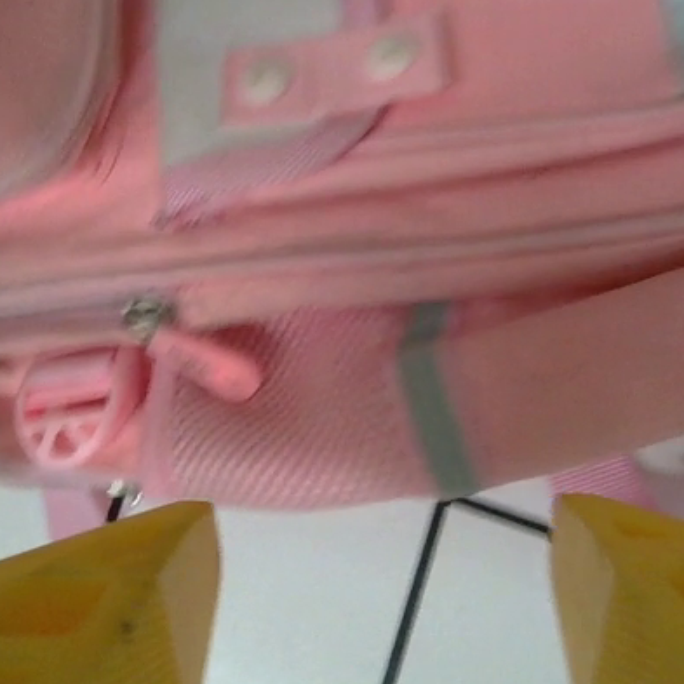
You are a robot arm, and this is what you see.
> If horizontal pixel positions are counted from the image's left edge, is the pink plastic buckle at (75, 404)'s value smaller or larger than the gripper's?
smaller
> Would panning the wrist camera slightly right bring the pink plastic buckle nearer the image centre?
no
